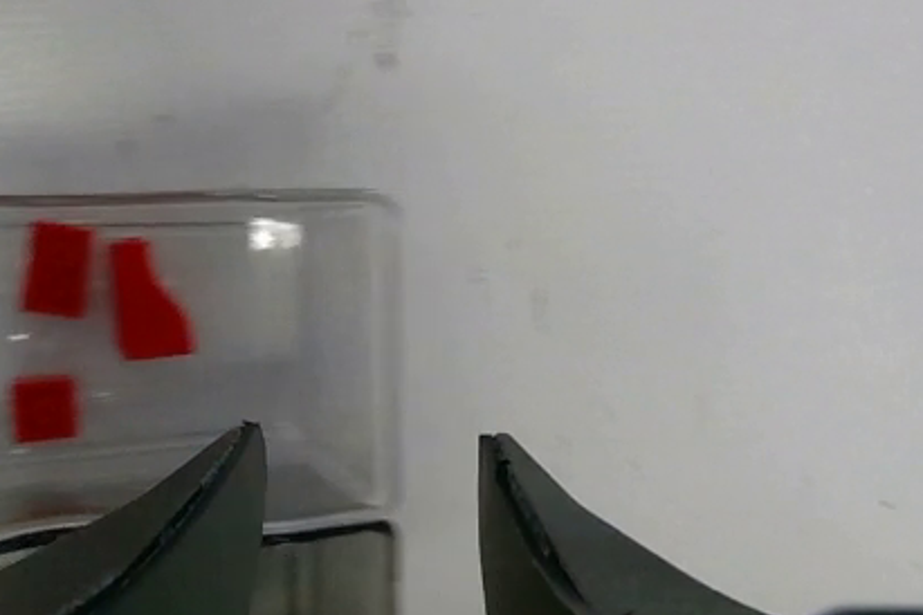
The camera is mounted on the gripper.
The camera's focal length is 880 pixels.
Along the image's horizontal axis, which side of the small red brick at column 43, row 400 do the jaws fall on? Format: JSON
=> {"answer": "right"}
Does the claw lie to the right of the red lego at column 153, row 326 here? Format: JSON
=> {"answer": true}
